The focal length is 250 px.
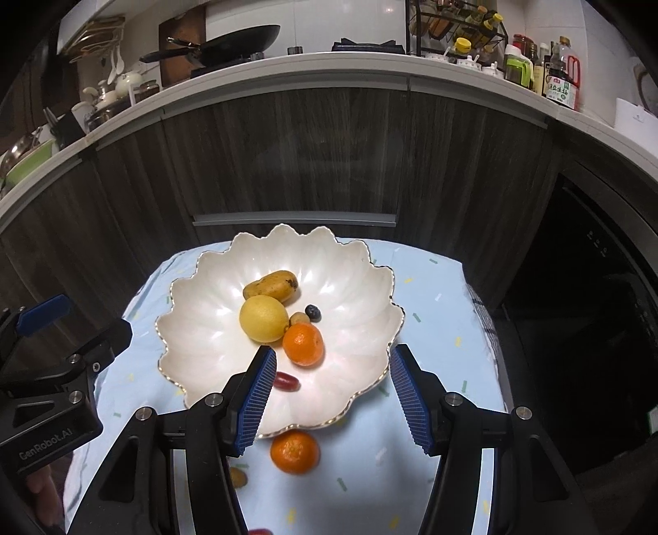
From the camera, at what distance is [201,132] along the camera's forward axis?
46.7 cm

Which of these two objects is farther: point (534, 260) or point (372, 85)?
point (534, 260)

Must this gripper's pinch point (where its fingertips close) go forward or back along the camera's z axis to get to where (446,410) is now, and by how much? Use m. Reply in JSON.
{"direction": "back", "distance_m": 0.060}

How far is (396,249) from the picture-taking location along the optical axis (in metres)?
0.42

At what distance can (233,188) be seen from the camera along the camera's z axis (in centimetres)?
58.0

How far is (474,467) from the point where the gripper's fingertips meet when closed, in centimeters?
9.2

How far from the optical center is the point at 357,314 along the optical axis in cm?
31.2

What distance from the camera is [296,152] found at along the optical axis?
0.51 m

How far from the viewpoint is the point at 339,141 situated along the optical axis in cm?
48.2

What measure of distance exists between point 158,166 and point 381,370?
2.400 feet

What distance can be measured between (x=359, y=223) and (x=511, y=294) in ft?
1.71

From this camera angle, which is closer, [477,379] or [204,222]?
[477,379]

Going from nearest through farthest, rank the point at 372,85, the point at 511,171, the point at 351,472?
the point at 351,472 < the point at 372,85 < the point at 511,171

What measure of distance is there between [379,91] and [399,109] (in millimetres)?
55

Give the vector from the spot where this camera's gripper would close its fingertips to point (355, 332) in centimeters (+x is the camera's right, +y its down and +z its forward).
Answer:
(2.7, 2.2, 16.9)

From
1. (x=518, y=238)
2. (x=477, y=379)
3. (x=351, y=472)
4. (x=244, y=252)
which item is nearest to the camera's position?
(x=351, y=472)

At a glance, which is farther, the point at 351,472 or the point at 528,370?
the point at 528,370

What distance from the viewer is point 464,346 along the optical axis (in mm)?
278

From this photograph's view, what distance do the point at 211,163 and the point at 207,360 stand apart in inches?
19.36

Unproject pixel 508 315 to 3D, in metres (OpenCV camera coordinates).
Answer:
(0.556, 0.101, 0.661)

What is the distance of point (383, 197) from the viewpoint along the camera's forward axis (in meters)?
0.57

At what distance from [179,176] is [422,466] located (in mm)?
779

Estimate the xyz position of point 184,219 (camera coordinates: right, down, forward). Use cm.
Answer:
(-45.0, -19.3, 65.8)

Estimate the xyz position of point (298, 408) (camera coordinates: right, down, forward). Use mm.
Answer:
(-35, 126, 234)

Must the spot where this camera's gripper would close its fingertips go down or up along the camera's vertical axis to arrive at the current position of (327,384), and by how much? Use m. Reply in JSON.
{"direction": "down", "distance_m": 0.071}

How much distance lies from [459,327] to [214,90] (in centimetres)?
64.9

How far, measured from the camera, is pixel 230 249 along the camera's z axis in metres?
0.34
